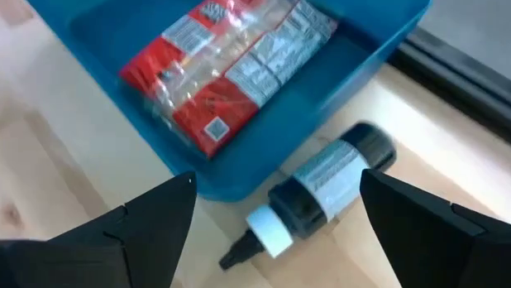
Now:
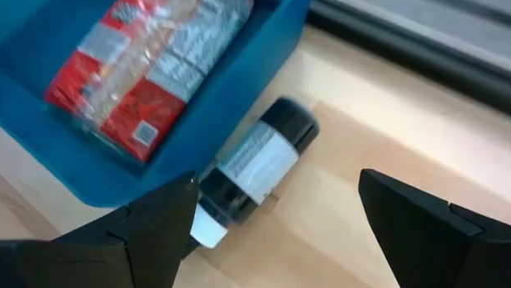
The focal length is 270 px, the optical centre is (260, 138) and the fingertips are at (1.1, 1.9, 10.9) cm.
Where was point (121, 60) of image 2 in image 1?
[204, 55]
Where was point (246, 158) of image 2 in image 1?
[328, 173]
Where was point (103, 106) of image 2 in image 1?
[179, 94]
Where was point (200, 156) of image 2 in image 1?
[266, 164]
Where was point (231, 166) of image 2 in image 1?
[312, 178]
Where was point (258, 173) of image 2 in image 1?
[337, 189]
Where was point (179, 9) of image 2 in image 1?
[267, 19]
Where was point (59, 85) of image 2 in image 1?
[138, 65]
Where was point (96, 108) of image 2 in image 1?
[171, 95]
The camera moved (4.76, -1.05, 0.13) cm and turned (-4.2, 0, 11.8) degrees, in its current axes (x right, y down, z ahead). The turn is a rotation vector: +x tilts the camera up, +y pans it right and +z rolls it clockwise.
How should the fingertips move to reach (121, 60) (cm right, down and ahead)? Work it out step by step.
In image 1: (204, 55)
Lens distortion: small
Corrected for the turn = (204, 55) rotated by (4.2, 0, -11.8) degrees = (184, 47)
Parallax in x = 184 - 121 = 63 px
Pixels from centre = 184 - 260 = -76 px
Depth = (focal length · move right - pixels from centre · move ahead) / parallax = (270 · 4.76 - (-76) · 0.13) / 63 = (1285.2 - (-9.88)) / 63 = 1295.08 / 63 = 20.6 cm
Right of the camera = (x - centre x) · depth / focal length = (121 - 260) · 20.6 / 270 = -10.6 cm
Down from the camera = (y - centre y) · depth / focal length = (60 - 138) · 20.6 / 270 = -6.0 cm
From the fingertips = (right, down, depth) - fingertips = (-10.6, -6.0, 20.6) - (1.1, 1.9, 10.9) = (-11.7, -7.9, 9.7) cm
Between the fingers? no
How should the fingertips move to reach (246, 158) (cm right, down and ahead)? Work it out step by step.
In image 1: (328, 173)
Lens distortion: small
Corrected for the turn = (328, 173) rotated by (4.2, 0, -11.8) degrees = (331, 139)
Parallax in x = 331 - 246 = 85 px
Pixels from centre = 331 - 260 = 71 px
Depth = (focal length · move right - pixels from centre · move ahead) / parallax = (270 · 4.76 - 71 · 0.13) / 85 = (1285.2 - 9.23) / 85 = 1275.97 / 85 = 15.0 cm
Right of the camera = (x - centre x) · depth / focal length = (246 - 260) · 15.0 / 270 = -0.8 cm
Down from the camera = (y - centre y) · depth / focal length = (158 - 138) · 15.0 / 270 = 1.1 cm
From the fingertips = (right, down, depth) - fingertips = (-0.8, 1.1, 15.0) - (1.1, 1.9, 10.9) = (-1.9, -0.8, 4.1) cm
Between the fingers? no
